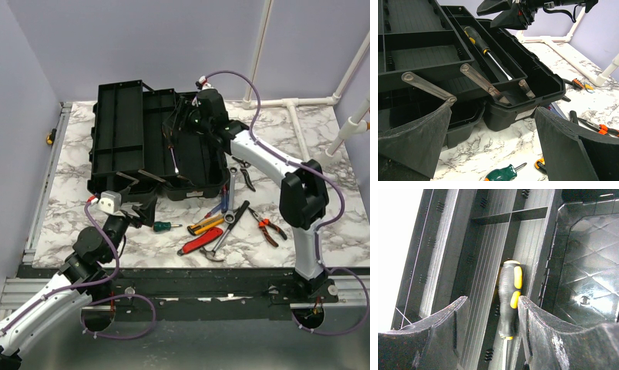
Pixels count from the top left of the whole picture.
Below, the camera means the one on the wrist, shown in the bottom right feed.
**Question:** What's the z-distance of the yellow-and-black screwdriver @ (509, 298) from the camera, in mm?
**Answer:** It's roughly 187 mm from the lens.

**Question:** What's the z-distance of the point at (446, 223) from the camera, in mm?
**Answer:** It's roughly 249 mm from the lens.

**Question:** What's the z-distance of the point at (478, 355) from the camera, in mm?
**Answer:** It's roughly 209 mm from the lens.

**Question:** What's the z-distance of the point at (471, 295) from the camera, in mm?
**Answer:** It's roughly 262 mm from the lens.

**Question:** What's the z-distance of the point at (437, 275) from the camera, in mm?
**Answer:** It's roughly 197 mm from the lens.

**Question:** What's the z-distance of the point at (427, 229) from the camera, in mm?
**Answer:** It's roughly 270 mm from the lens.

